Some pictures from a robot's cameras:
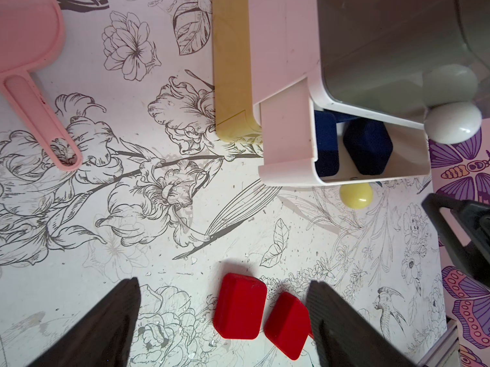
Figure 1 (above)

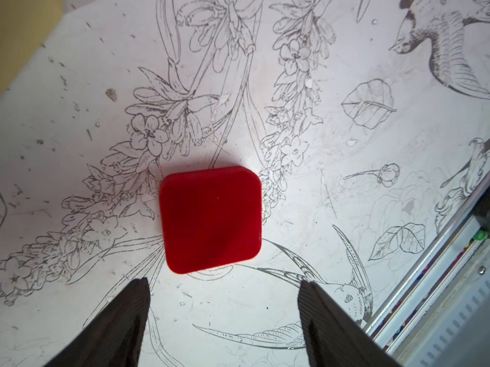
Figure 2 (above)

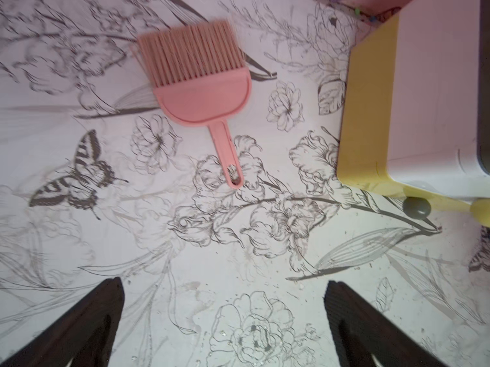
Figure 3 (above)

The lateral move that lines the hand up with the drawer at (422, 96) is 8 inches to the right.
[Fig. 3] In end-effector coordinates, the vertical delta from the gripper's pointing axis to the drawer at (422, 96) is 2 inches up.
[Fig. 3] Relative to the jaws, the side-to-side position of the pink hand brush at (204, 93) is 1 inch to the left.
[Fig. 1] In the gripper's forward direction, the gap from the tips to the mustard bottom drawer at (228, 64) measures 8 inches.
